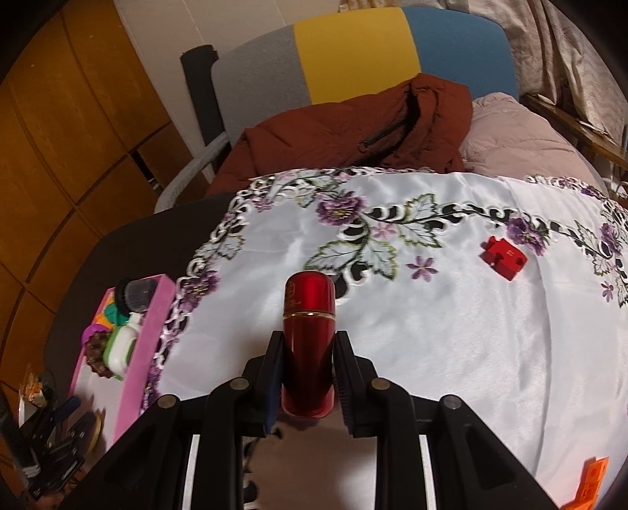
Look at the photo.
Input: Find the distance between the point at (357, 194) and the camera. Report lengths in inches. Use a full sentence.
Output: The point at (357, 194) has a depth from the camera of 11.7 inches.
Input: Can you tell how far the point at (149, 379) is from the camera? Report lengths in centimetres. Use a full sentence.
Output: The estimated depth of the point at (149, 379) from the camera is 21.3 centimetres.
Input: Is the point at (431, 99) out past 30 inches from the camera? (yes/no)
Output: no
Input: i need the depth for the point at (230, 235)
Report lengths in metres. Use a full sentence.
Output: The camera sees the point at (230, 235) at a depth of 0.319 metres.
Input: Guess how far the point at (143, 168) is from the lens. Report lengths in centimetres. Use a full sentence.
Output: The estimated depth of the point at (143, 168) from the camera is 91.9 centimetres.
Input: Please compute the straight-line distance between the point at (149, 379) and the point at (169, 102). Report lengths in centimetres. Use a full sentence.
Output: Taking depth into account, the point at (149, 379) and the point at (169, 102) are 144.9 centimetres apart.
